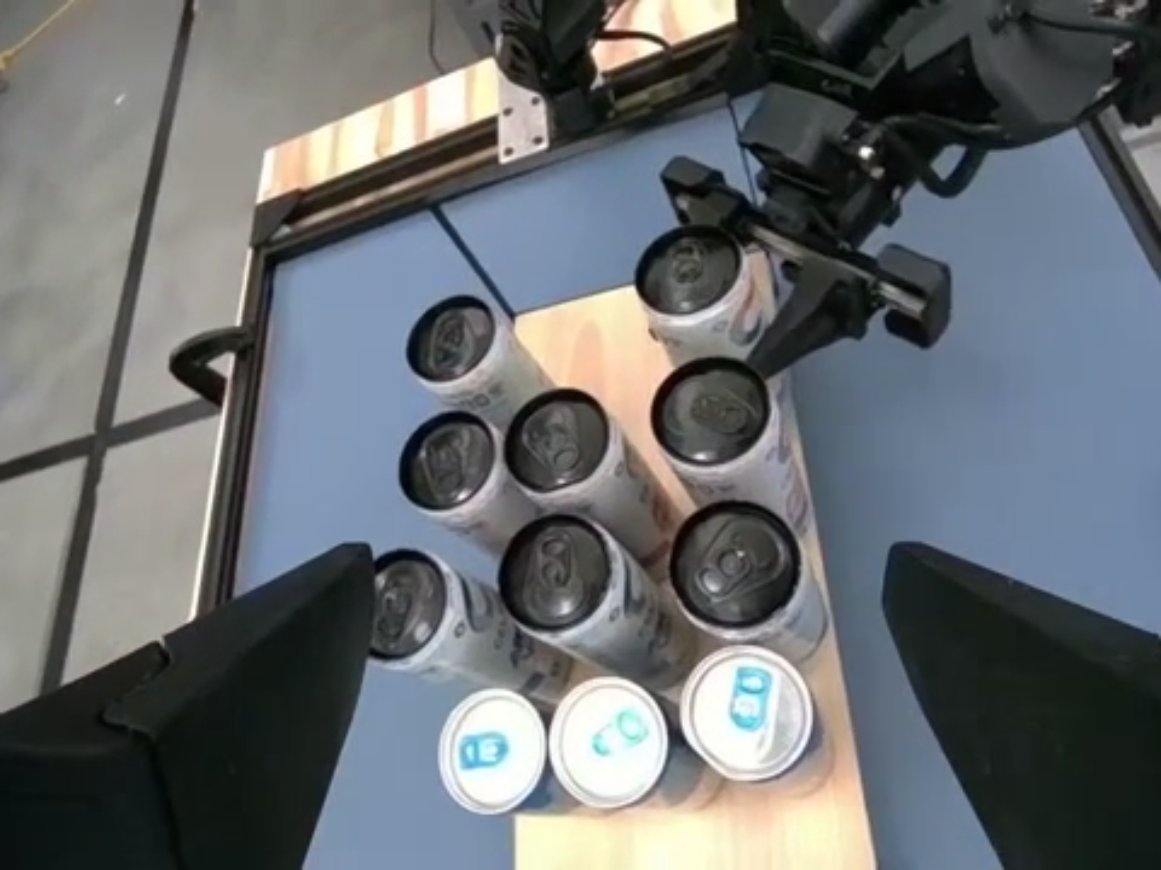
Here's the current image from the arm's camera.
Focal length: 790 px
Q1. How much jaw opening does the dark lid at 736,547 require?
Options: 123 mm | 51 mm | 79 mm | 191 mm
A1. 51 mm

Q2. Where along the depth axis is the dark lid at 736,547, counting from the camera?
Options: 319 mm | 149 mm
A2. 319 mm

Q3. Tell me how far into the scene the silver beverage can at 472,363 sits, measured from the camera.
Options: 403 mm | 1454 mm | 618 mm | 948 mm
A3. 403 mm

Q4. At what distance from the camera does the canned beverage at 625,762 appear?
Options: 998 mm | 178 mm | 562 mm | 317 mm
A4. 317 mm

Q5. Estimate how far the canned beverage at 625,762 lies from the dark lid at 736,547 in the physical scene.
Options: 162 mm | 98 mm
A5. 98 mm

